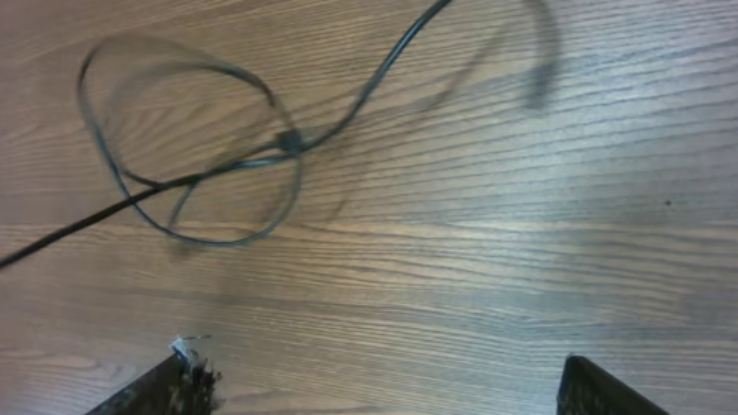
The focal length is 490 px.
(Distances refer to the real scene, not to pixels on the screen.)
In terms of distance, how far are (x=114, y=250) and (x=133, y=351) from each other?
0.382 feet

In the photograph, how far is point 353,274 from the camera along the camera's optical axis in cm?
43.6

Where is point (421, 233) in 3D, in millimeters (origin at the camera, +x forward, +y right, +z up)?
(405, 44, -22)

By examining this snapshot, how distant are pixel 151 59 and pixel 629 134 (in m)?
0.47

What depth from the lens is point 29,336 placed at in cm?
65.3

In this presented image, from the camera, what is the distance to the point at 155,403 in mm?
74

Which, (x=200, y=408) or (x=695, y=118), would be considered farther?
(x=695, y=118)

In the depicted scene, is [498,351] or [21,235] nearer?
[498,351]

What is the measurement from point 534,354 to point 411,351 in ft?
0.34

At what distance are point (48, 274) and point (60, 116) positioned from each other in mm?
197

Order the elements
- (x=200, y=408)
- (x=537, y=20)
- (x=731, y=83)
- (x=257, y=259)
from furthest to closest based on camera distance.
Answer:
(x=257, y=259) > (x=537, y=20) > (x=731, y=83) > (x=200, y=408)

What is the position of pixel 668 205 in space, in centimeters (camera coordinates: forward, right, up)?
(32.5, 20.7, 0.1)

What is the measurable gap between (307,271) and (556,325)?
0.22 m

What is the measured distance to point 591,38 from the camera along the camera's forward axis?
338mm

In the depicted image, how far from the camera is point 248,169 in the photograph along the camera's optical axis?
0.48m

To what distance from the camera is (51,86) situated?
598 millimetres

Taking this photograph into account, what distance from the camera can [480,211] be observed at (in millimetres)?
382

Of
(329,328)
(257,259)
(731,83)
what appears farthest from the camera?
(257,259)

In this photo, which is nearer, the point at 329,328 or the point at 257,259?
the point at 329,328

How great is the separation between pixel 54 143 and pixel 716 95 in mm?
676

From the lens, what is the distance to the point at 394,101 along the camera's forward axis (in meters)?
0.41

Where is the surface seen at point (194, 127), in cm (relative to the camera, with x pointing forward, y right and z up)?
(50.4, -17.7, 8.2)

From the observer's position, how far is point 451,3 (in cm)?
38.0
